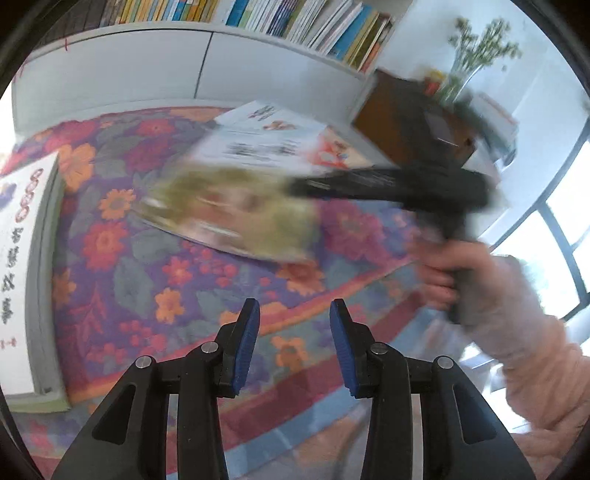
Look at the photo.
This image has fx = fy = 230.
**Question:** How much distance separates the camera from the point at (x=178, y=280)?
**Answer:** 15.8 centimetres, roughly.

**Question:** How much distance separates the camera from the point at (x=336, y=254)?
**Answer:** 24.2 centimetres, roughly.

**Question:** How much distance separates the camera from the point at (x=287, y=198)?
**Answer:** 22.6 centimetres, roughly.

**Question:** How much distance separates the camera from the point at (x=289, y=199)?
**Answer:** 22.5 centimetres, roughly.

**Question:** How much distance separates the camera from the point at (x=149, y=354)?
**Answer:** 11.5 centimetres, roughly.

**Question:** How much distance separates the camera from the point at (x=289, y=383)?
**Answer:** 14.1 centimetres, roughly.

